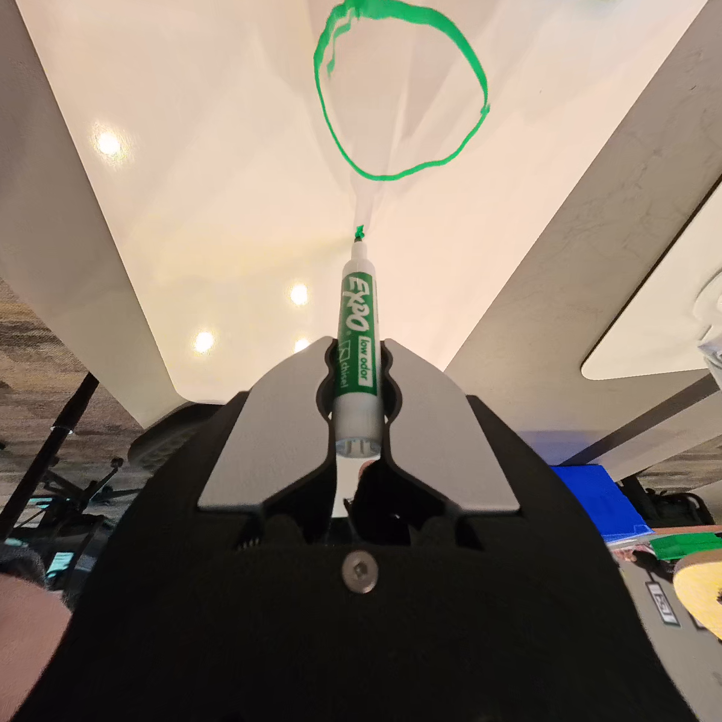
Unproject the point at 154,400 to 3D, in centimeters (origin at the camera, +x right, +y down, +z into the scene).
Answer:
(-18.8, 3.6, 27.5)

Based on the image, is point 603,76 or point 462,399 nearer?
point 462,399

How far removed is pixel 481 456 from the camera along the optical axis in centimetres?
7.5

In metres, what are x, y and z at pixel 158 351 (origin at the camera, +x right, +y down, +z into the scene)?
(-0.151, -0.007, 0.226)

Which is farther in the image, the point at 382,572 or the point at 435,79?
the point at 435,79

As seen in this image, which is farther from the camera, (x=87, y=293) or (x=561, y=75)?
(x=87, y=293)

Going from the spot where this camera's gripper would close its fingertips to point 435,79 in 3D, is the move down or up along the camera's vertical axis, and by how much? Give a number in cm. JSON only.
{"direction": "up", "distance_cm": 10.3}

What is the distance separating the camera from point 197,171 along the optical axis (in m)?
0.139

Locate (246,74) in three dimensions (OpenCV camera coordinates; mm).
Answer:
(-44, -109, 115)

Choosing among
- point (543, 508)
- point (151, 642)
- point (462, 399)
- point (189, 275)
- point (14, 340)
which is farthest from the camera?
point (14, 340)

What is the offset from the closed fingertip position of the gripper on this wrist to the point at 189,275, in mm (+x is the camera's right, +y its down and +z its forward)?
(-101, -43, 34)

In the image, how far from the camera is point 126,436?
186.0 cm

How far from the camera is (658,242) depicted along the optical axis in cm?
18.6

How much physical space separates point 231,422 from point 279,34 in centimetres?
13.6

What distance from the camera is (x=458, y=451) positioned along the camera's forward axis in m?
0.076

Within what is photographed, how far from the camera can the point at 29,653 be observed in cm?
13.6

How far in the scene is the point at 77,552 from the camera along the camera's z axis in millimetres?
1852

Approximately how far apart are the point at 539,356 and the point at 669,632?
5.388 m

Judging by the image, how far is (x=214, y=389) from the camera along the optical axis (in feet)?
0.878

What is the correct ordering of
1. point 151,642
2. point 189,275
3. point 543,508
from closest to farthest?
point 151,642, point 543,508, point 189,275

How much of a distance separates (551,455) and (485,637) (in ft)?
1.652

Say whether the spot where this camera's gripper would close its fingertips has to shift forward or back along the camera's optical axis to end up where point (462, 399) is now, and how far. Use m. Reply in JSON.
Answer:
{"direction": "back", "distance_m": 0.052}

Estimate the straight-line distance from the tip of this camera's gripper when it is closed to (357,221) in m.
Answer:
0.068

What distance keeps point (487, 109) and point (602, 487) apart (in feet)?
1.846

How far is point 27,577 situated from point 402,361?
8.04 inches

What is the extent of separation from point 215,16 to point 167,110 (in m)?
0.037

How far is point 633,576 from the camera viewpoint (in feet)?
9.735
